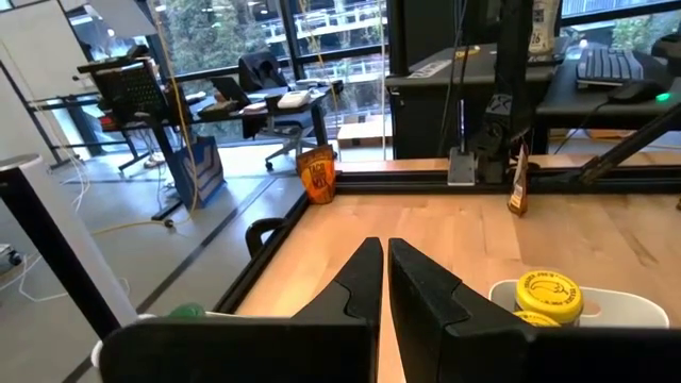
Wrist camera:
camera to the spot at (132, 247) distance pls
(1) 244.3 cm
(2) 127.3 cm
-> (1)
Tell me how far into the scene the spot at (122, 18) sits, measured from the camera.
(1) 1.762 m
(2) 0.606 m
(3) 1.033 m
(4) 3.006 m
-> (4)
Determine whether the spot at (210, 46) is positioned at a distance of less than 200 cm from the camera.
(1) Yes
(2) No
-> (2)
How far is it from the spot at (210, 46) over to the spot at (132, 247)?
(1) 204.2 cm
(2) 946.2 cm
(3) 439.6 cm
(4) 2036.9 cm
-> (1)
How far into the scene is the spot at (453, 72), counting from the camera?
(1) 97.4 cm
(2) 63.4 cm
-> (1)
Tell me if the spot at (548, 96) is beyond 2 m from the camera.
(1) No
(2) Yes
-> (1)
